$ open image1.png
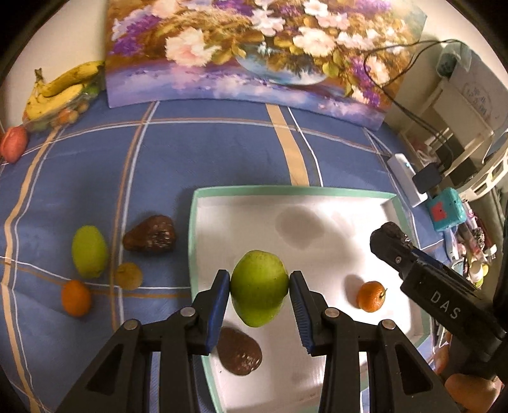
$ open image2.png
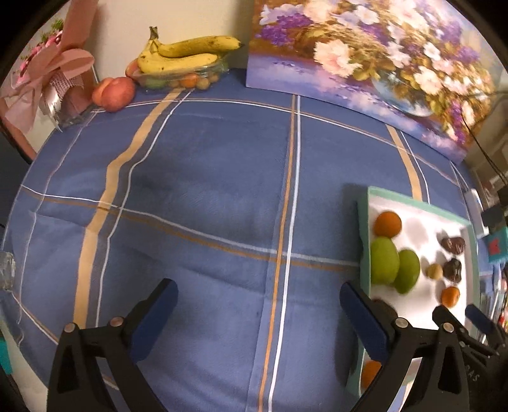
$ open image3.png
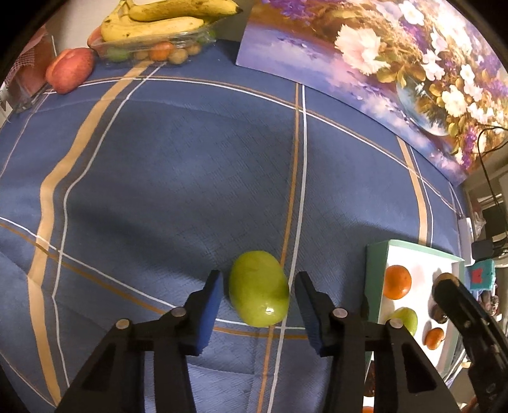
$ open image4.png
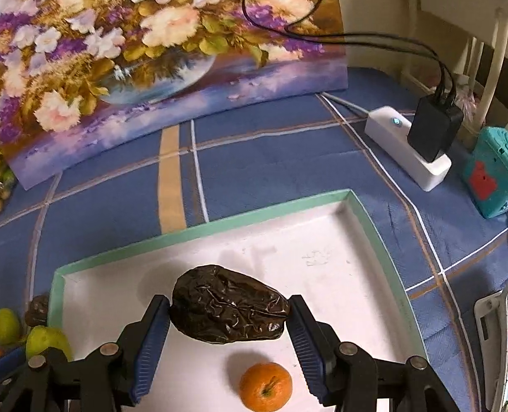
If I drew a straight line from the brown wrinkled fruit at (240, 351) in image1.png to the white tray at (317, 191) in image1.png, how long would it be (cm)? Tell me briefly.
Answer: Somewhere around 17.7 cm.
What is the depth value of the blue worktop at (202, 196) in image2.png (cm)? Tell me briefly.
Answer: Roughly 20.3 cm.
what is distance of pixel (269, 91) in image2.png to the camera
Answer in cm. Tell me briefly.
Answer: About 29.6 cm.
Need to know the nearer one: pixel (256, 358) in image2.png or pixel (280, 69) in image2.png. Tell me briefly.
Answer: Going with pixel (256, 358) in image2.png.
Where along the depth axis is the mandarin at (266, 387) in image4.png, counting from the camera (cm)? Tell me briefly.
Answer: The mandarin at (266, 387) in image4.png sits about 12.4 cm away.
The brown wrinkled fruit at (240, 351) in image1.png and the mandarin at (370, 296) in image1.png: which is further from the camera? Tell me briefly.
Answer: The mandarin is the farther one.
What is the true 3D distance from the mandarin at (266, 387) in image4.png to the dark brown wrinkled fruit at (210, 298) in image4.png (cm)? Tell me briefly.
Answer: Looks like 8.2 cm.
